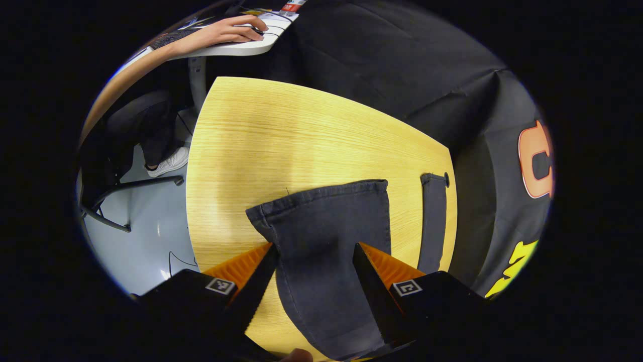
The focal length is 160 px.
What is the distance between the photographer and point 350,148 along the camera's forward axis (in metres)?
0.213

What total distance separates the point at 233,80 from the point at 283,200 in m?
0.188

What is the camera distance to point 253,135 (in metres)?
0.152

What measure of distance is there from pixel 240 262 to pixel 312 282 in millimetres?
94

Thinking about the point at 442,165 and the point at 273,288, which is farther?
the point at 442,165

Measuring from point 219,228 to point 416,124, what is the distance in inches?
33.54

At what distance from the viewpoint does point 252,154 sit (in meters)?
0.149

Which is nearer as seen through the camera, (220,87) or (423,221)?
(220,87)

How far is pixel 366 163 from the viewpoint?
22.3 centimetres

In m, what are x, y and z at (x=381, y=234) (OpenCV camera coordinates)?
(0.086, 0.081, 0.208)

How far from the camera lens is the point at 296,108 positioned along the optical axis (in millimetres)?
182

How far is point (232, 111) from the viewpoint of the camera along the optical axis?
14.2 cm

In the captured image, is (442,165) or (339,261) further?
(442,165)

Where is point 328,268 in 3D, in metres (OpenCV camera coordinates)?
(0.009, 0.109, 0.161)

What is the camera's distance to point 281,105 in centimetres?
17.2

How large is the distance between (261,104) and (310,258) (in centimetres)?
20.5

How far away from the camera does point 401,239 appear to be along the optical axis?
0.242m
